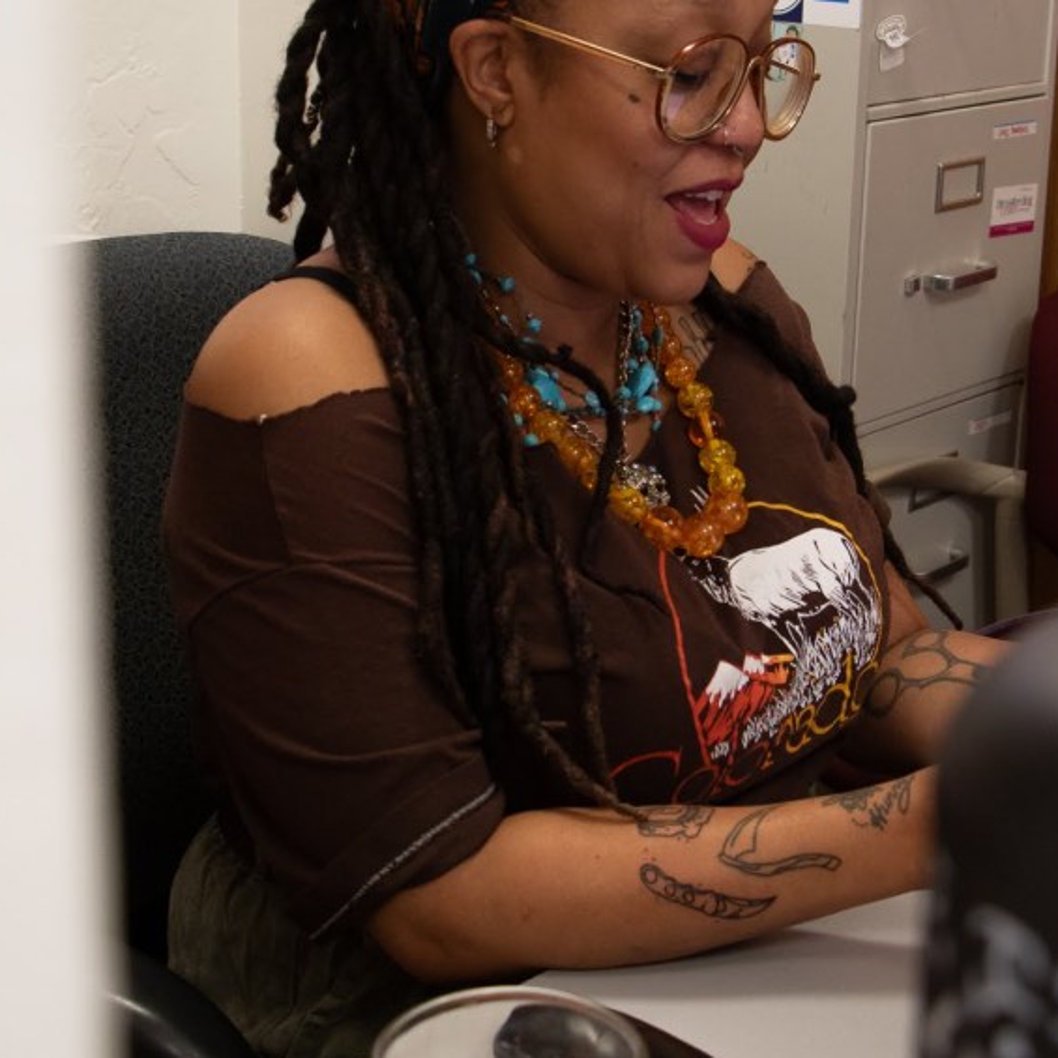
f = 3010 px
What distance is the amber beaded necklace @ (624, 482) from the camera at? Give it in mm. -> 1630 mm
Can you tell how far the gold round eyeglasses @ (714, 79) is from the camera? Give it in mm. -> 1597 mm
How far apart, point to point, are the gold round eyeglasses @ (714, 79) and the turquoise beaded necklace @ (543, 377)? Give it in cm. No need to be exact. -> 18 cm
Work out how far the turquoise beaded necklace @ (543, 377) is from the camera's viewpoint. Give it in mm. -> 1628 mm
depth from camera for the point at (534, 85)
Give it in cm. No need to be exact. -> 160 cm
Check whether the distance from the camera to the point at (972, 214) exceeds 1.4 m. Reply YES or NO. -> YES
